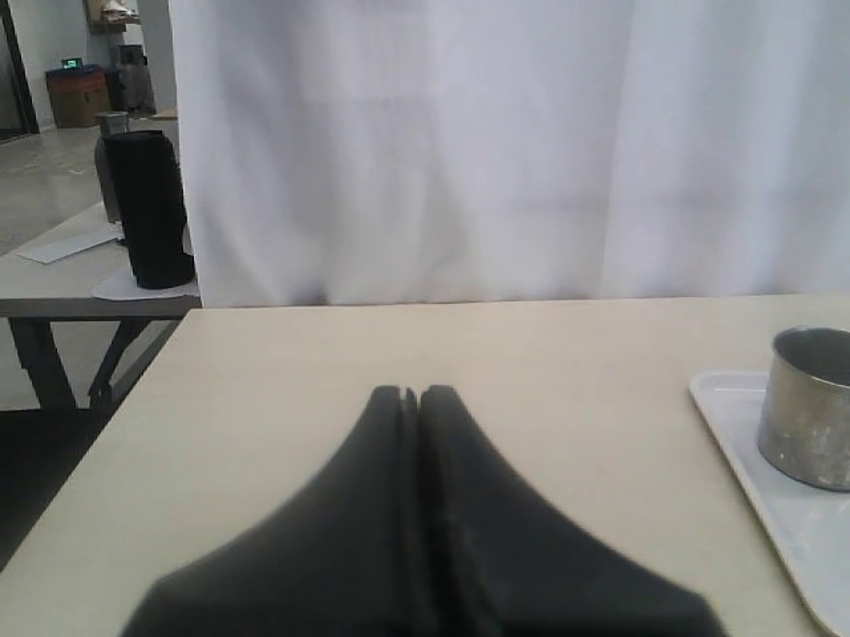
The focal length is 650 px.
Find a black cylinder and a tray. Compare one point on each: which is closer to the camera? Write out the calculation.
Black cylinder: pixel (142, 162), depth ≈ 71.5 cm
Tray: pixel (804, 518), depth ≈ 39.4 cm
Comparison: 39.4 < 71.5
Closer: tray
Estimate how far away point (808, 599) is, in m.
0.340
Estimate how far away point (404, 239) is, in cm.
65.7
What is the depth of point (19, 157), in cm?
429.3
